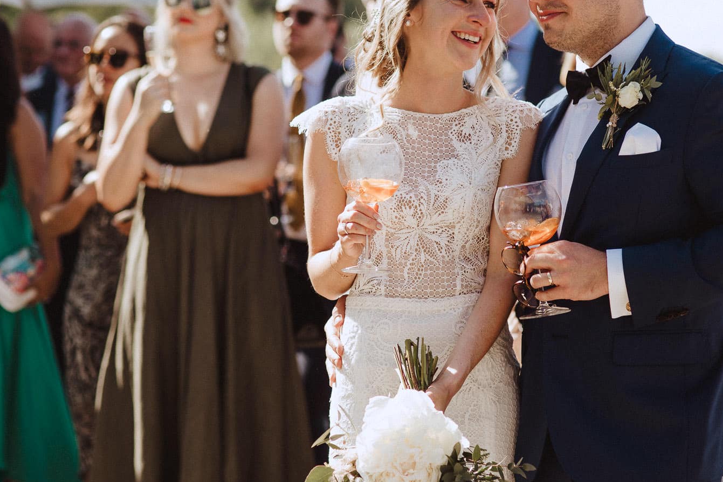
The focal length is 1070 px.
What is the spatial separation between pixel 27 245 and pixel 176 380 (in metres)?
1.68

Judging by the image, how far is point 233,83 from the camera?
15.7 ft

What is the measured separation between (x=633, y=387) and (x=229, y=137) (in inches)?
98.0

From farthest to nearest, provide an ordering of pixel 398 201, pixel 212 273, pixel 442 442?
pixel 212 273
pixel 398 201
pixel 442 442

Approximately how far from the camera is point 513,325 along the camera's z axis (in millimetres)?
3533

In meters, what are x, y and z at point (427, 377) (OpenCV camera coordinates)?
(0.18, 0.37, 2.93)

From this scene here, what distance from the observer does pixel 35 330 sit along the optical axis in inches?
234

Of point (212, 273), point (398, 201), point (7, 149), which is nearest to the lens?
point (398, 201)

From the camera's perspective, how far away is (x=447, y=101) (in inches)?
132

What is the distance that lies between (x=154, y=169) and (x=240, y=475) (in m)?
1.38

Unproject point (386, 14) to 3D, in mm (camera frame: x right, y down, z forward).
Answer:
(80, -707, 3339)

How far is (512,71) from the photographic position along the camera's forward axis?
5205 millimetres

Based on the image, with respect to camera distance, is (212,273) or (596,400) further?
(212,273)

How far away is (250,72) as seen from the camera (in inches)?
191

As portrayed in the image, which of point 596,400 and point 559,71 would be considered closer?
point 596,400

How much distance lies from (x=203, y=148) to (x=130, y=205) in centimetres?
140

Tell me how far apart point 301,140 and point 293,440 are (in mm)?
1545

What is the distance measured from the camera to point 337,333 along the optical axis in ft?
11.0

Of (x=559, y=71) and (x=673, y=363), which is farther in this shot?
(x=559, y=71)

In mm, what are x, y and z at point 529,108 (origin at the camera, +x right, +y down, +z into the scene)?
(530, -419, 3352)

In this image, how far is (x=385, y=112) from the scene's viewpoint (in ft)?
10.9

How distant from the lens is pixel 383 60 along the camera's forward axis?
3.42 m

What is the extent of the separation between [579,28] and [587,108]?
224mm
